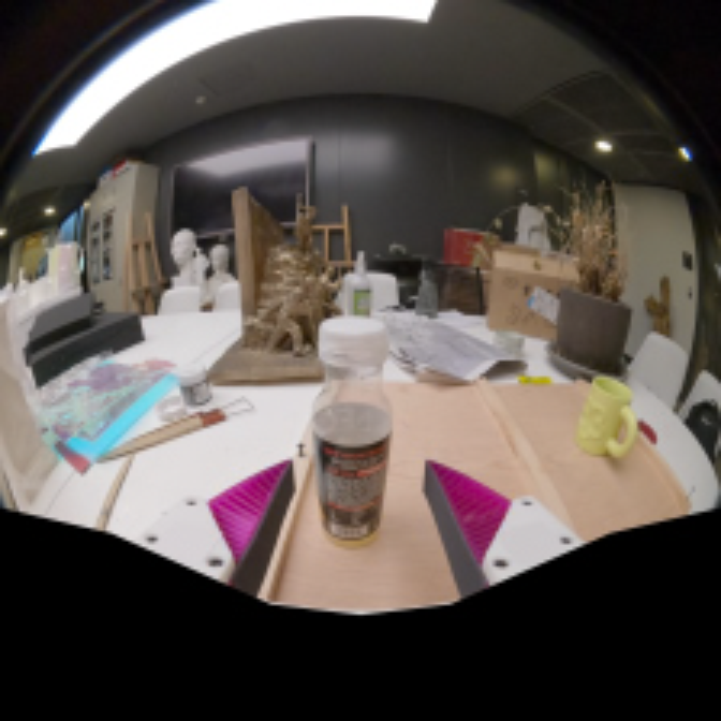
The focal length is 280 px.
> Depth estimate for the surface at x=516, y=317, please.
0.831 m
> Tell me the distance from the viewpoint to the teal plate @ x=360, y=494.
I can't find the teal plate in this picture.
> Find a white table. Give the pixel, then the depth in meters.
x=194, y=452, 0.313 m
> Is a tan board visible? Yes or no?
yes
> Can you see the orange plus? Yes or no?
no
